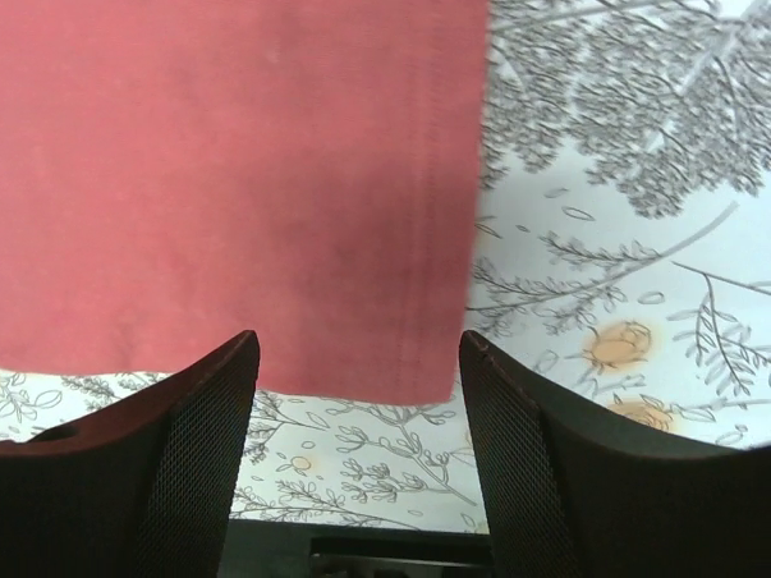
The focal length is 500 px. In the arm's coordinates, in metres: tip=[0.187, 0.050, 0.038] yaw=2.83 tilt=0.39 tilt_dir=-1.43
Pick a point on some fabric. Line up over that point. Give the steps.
Fabric: pixel (203, 152)
Where the gripper would land: (373, 290)
Gap right in the image ≈ -0.055 m
Gap up in the image ≈ 0.045 m
Image right, in the arm's axes = (cos(yaw), sin(yaw)) = (cos(2.83), sin(2.83)) = (-0.952, 0.307)
Image up, in the arm's axes = (-sin(yaw), cos(yaw)) = (-0.307, -0.952)
Move = gap right × image right + gap up × image up = -0.055 × (-0.952, 0.307) + 0.045 × (-0.307, -0.952) = (0.039, -0.060) m
New position = tip + move = (0.187, 0.050) + (0.039, -0.060) = (0.226, -0.010) m
Length of the move = √(0.039² + (-0.060)²) = 0.072 m
Already lined up (within 0.02 m)? 0.072 ≥ 0.02, so no
